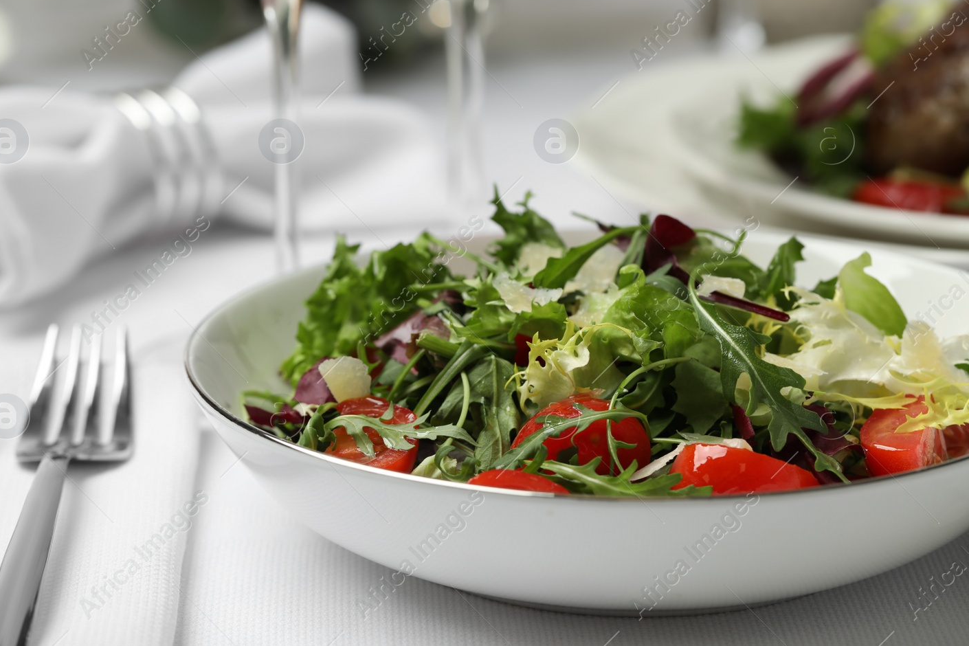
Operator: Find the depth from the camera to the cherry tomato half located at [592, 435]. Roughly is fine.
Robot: 335 mm
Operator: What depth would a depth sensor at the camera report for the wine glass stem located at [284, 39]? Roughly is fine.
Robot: 489 mm
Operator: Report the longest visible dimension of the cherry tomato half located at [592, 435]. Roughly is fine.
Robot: 27 mm
